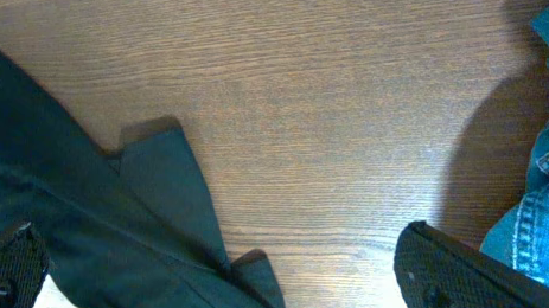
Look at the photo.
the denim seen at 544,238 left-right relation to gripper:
Right
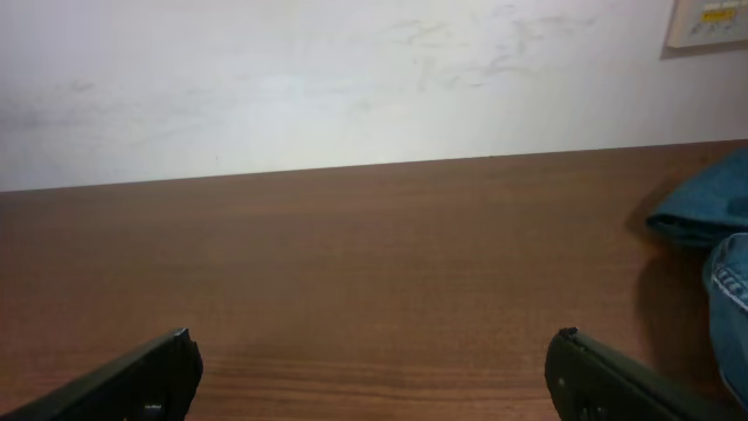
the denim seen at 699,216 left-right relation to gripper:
Right
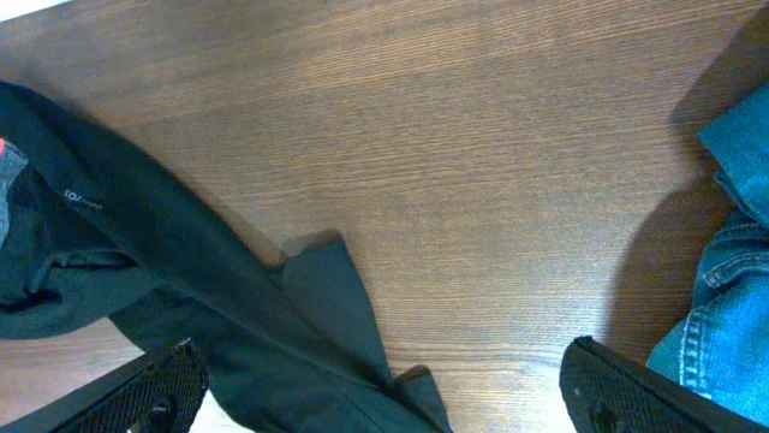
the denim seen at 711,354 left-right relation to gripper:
Right
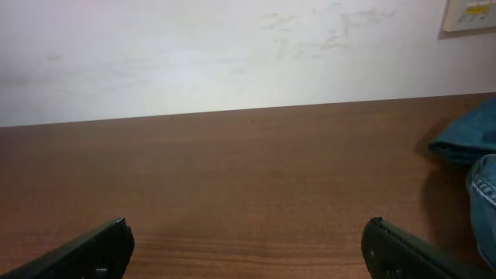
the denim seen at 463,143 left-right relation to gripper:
Right
